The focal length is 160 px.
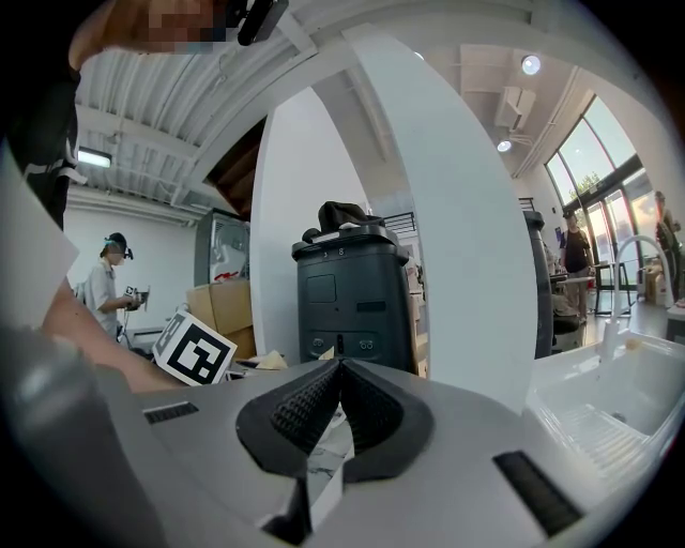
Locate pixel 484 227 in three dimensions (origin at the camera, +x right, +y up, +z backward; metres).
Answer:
(0.241, 0.085, -0.217)

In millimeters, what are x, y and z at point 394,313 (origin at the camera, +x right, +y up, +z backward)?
(206, -143, -621)

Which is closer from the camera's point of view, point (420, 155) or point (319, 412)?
point (319, 412)

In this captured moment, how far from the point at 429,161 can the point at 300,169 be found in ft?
4.171

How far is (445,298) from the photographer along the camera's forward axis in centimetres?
24.7

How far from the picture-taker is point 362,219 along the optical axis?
34.42 inches

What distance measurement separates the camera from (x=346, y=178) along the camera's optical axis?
223.1 centimetres

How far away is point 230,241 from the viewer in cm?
143.1

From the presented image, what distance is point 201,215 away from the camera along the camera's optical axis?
2.138 meters

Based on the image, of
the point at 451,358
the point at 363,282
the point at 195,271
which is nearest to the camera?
the point at 451,358

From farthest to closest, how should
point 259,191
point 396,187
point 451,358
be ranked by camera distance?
point 396,187 > point 259,191 > point 451,358

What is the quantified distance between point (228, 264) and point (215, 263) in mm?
126

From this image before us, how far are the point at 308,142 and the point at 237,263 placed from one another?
1434mm

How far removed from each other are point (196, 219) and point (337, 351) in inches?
127.40

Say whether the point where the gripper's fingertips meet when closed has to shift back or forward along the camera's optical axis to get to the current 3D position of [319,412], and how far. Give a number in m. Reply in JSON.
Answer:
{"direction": "back", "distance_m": 0.029}

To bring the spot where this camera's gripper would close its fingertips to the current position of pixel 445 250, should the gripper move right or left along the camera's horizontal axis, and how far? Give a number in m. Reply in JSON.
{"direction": "right", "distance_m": 0.184}

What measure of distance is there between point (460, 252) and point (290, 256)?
3.148 feet

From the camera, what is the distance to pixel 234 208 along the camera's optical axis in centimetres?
198.6

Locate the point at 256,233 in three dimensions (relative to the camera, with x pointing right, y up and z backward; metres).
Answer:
(-0.484, 0.244, -0.827)

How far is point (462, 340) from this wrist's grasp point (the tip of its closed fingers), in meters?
0.251

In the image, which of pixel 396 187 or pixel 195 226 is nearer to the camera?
pixel 195 226

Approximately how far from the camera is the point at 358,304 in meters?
0.651

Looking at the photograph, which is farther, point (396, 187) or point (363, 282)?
point (396, 187)

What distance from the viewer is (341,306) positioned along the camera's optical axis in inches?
26.54

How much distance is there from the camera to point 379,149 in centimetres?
452.5

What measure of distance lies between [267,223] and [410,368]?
1.053 meters

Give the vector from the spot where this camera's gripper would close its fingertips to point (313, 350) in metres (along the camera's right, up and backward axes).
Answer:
(-0.134, -0.294, -0.615)
